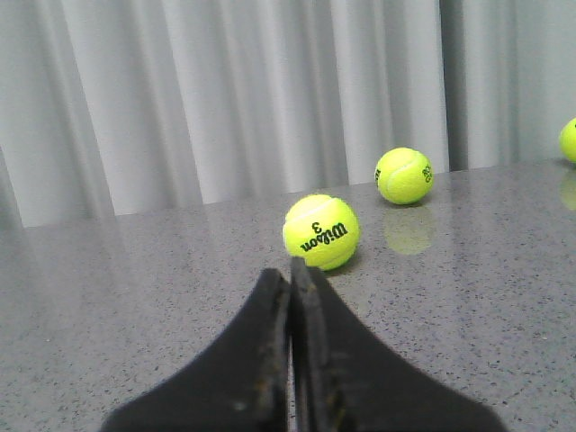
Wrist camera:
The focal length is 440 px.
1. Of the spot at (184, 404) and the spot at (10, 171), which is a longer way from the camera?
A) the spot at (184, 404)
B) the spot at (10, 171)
B
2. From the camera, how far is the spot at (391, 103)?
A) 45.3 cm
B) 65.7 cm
B
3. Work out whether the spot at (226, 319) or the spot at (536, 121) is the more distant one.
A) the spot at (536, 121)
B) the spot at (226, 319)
A
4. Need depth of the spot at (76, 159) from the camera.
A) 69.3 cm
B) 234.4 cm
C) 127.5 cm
A
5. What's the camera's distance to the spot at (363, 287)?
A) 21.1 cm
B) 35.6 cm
B
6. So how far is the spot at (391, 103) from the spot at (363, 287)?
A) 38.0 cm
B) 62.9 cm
A
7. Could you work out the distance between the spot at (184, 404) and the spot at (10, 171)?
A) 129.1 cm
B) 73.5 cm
B
